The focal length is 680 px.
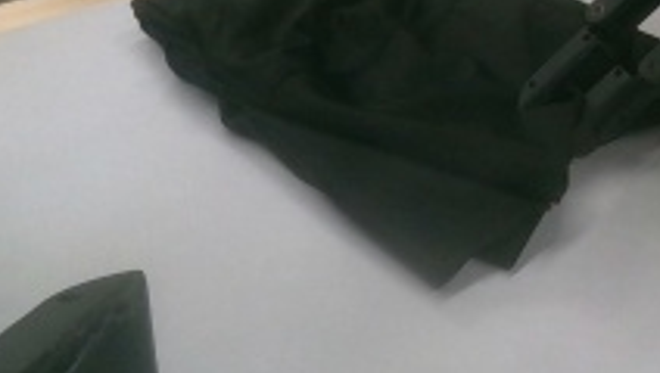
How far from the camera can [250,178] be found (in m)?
0.270

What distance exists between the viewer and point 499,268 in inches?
8.70

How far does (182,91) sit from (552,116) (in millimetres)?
170

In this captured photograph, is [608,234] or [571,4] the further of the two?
[571,4]

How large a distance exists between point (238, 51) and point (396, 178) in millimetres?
110

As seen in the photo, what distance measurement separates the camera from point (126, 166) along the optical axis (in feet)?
0.924

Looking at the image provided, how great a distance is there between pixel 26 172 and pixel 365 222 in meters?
0.140

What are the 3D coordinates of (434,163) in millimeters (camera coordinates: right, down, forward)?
(37, -8, 236)

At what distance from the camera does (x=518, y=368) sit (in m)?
0.188

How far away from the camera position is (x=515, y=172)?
228mm

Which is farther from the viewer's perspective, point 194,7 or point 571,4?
point 194,7

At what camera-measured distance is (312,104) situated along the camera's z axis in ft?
0.878

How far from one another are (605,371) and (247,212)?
13.6 cm

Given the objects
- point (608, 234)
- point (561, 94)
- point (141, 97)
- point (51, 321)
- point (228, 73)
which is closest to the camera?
point (51, 321)

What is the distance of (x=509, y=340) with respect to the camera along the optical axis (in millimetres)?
197

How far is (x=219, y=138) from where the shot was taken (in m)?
0.295

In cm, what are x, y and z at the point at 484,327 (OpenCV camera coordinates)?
(4.7, 4.3, 20.1)
